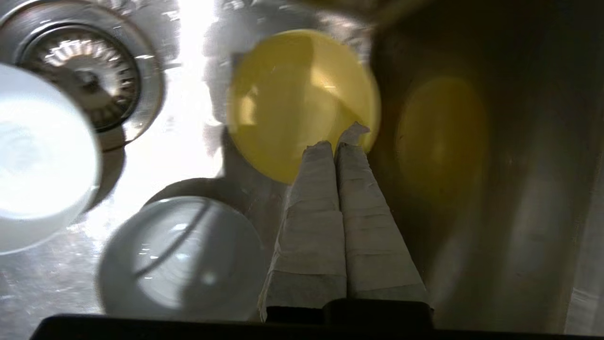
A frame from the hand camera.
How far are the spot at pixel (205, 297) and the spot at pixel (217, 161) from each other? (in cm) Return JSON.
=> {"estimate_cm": 12.3}
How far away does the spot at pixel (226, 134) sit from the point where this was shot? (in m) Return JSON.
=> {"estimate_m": 0.279}
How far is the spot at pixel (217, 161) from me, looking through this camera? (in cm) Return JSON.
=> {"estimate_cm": 27.8}
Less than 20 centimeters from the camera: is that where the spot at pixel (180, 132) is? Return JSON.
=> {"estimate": false}
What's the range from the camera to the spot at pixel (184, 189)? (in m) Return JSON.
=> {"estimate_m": 0.272}
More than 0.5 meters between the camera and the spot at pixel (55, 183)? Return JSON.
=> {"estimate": false}
